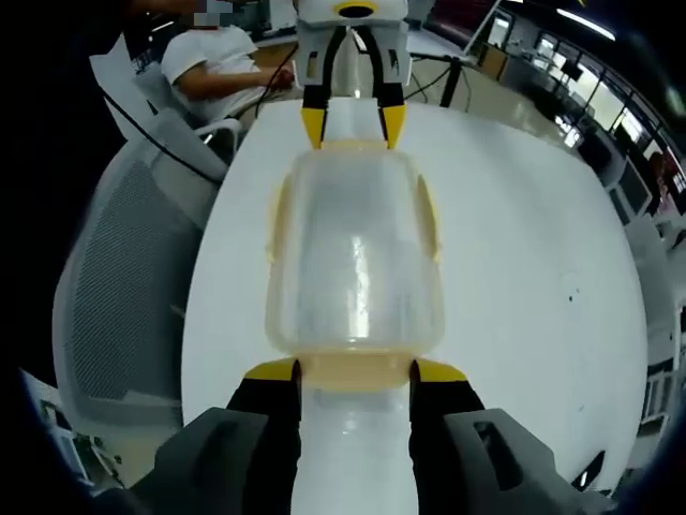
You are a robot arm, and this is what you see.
**Question:** Determine whether the surface at [503, 290] or the surface at [487, 107] is closer to the camera. Tell me briefly.
**Answer:** Pretty sure it's the surface at [503, 290].

**Question:** Estimate how far the surface at [220, 231] lies from the surface at [487, 107] in the physical scene. Use centimeters. Tell me briefly.
**Answer:** Roughly 305.0 cm in a straight line.

**Question:** Guess how far the surface at [198, 230] is from the lens. Use centimeters. Tell me briefly.
**Answer:** 29.7 cm.

**Question:** How far does the surface at [543, 202] lie from the point of view of this shot in centimeters? Tell me briefly.
**Answer:** It's about 32.7 cm away.

**Question:** Give me the range from the camera to the surface at [204, 334]. Use centimeters. Tell me briefly.
**Answer:** Looks like 22.2 cm.

**Question:** Estimate the camera's range to the surface at [220, 231]. Use centimeters. Tell me briefly.
**Answer:** I'd estimate 28.0 cm.

**Question:** Tell me the distance between the camera and the surface at [388, 72]. Use centimeters. Tell me briefly.
**Answer:** I'd say 14.4 cm.

